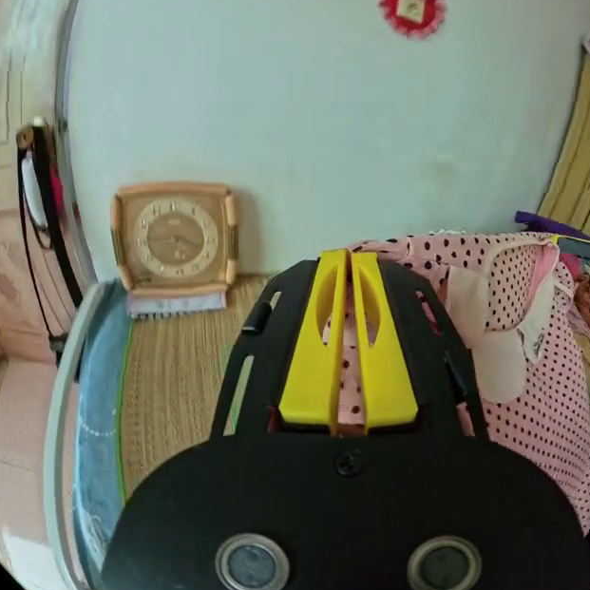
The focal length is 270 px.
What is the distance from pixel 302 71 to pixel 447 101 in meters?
0.762

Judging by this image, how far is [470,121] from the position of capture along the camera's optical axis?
1.020 m

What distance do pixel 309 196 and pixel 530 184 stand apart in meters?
1.677

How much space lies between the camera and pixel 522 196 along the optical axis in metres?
1.343

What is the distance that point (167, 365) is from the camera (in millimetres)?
643

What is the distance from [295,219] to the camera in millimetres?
1183

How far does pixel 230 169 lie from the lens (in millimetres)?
1008

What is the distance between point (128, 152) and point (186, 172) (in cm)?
25.9

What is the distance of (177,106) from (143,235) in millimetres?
532

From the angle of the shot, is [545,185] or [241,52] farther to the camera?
[545,185]

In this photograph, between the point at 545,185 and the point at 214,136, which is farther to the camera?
the point at 545,185

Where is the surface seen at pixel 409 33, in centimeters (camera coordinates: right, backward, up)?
(45.1, -74.2, 117.0)

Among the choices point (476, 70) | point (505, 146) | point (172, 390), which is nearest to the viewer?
point (172, 390)

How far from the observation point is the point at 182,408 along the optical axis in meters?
0.556

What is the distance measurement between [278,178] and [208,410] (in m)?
0.907

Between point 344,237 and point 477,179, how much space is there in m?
0.916

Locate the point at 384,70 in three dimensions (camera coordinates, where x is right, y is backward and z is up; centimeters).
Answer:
(34.3, -84.8, 97.2)

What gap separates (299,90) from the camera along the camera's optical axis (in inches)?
34.10

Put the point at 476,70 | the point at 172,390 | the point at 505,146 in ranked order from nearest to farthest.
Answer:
the point at 172,390
the point at 476,70
the point at 505,146

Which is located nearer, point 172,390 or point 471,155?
point 172,390

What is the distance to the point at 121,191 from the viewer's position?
0.927 metres

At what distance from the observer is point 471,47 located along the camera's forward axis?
774mm

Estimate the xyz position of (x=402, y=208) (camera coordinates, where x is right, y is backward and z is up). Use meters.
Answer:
(0.547, -1.246, 0.445)
